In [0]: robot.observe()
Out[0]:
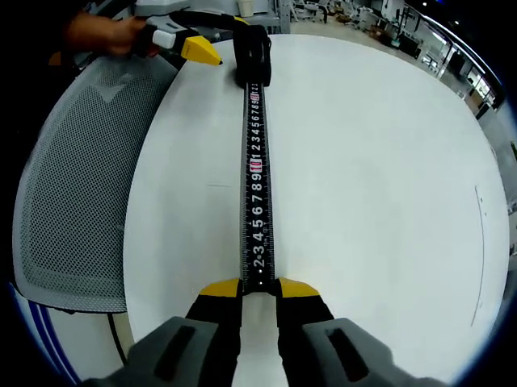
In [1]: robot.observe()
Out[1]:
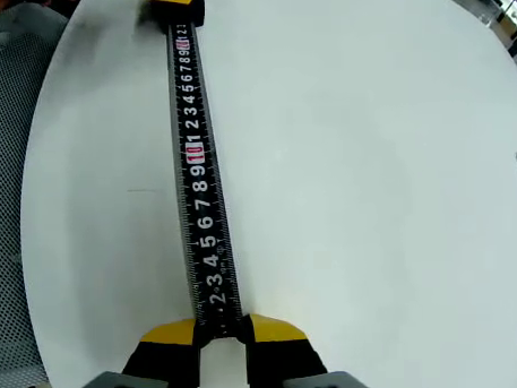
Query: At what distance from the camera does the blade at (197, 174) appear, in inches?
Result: 5.2
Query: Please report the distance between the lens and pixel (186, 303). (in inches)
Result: 4.8
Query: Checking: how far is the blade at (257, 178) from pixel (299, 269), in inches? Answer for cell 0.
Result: 3.2
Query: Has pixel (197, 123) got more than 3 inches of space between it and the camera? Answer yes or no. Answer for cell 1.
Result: Yes.
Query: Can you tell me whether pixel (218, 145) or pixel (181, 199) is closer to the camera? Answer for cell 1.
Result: pixel (181, 199)
